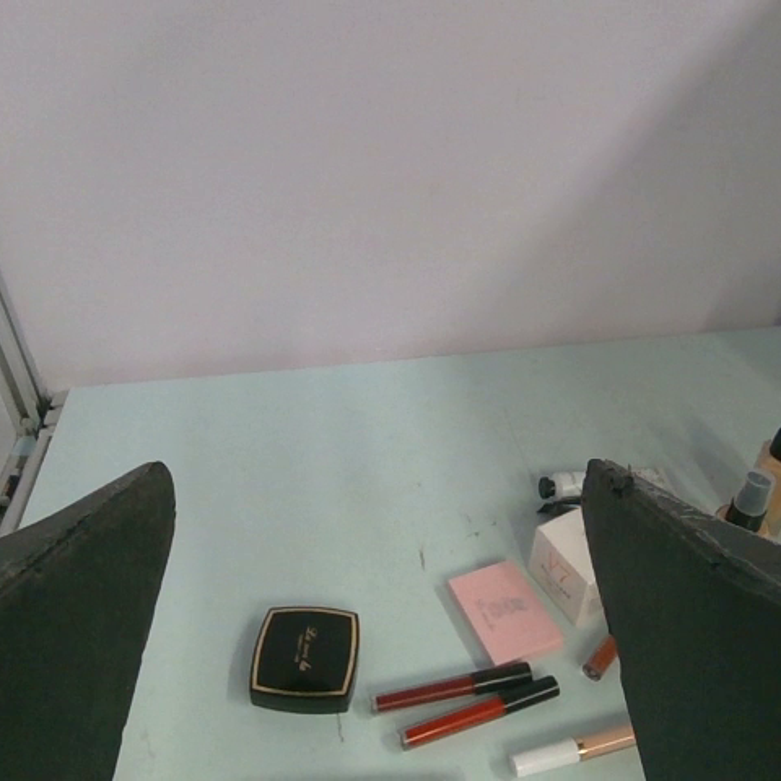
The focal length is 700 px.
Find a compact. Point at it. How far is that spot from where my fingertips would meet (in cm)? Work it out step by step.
Where the fingertips would meet: pixel (376, 477), depth: about 14.9 cm
Compact: pixel (306, 641), depth: about 45.3 cm
Ahead = object depth - fingertip depth = 45.3 - 14.9 = 30.4 cm
Right of the fingertips: about -4.9 cm
Down from the fingertips: about 14.3 cm
Distance = sqrt(ahead^2 + right^2 + down^2) = sqrt(30.4^2 + (-4.9)^2 + 14.3^2) = 34.0 cm
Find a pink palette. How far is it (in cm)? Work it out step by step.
Location: (511, 622)
Edge pixels: (482, 569), (533, 658)
Apparent size = sqrt((533 - 482)^2 + (658 - 569)^2) = 103 px
Real size: about 7.1 cm
Depth = focal length * real size / apparent size = 700 * 7.1 / 103 = 48.3 cm
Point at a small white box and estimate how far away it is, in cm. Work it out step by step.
Location: (560, 557)
Edge pixels: (550, 521), (573, 624)
Apparent size = sqrt((573 - 550)^2 + (624 - 521)^2) = 106 px
Real size: about 7.1 cm
Depth = focal length * real size / apparent size = 700 * 7.1 / 106 = 46.9 cm
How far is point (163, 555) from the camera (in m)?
0.145
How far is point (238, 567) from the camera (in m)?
0.525
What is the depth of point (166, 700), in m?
0.442
